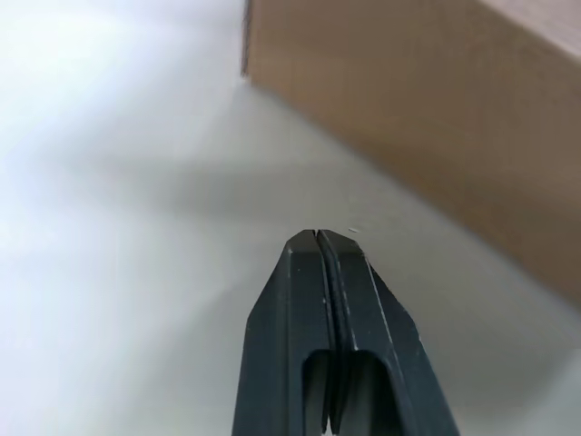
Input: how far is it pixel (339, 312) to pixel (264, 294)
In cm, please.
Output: 1.5 cm
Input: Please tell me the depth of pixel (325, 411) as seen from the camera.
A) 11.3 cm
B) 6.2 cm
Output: B) 6.2 cm
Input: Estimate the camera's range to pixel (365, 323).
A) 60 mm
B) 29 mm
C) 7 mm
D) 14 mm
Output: A) 60 mm
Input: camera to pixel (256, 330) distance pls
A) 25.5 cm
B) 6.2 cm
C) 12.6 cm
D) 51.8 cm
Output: B) 6.2 cm
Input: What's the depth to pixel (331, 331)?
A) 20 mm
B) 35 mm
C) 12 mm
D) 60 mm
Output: D) 60 mm
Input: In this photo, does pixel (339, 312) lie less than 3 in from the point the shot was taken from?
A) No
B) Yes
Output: B) Yes
